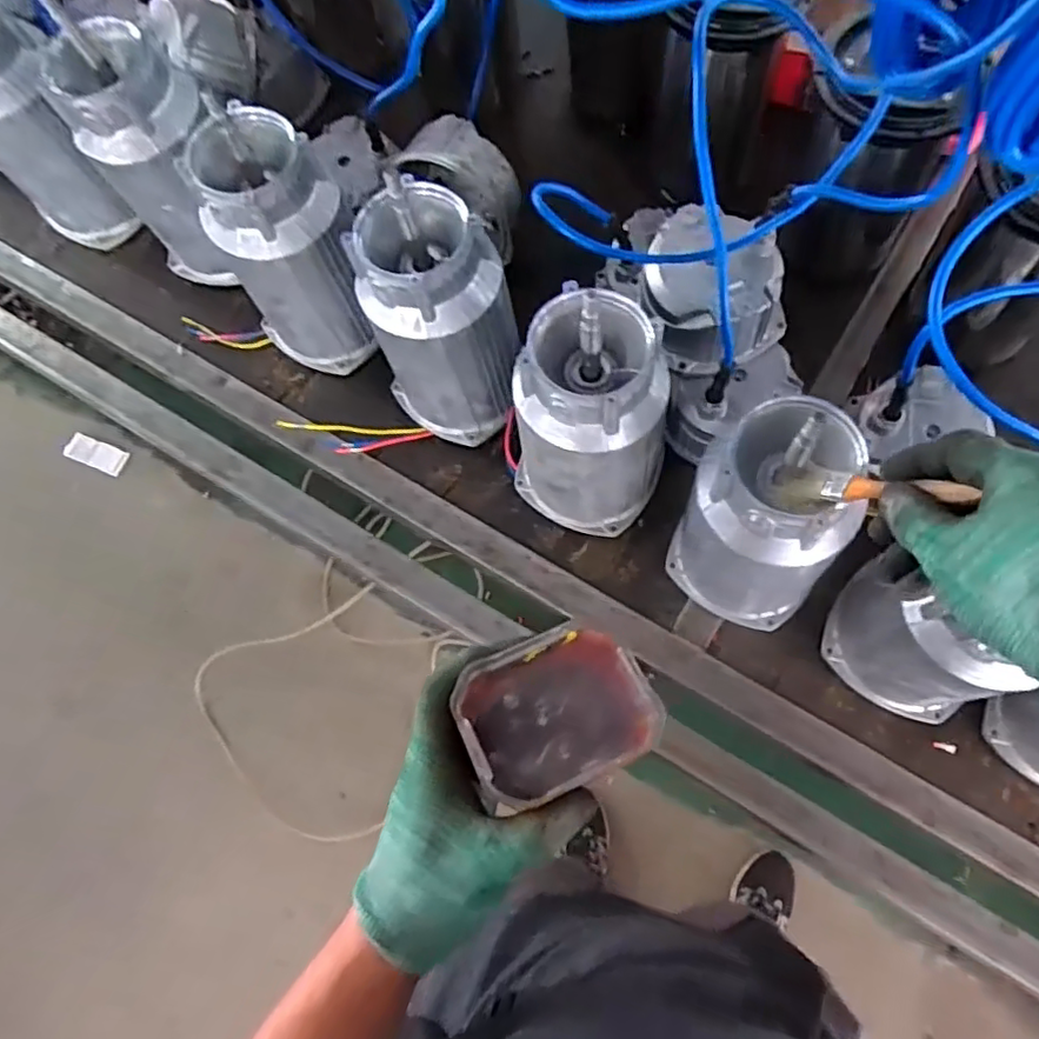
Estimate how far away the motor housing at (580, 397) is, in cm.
55.6
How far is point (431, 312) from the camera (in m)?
0.547
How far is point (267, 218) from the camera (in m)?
0.578
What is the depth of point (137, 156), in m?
0.627
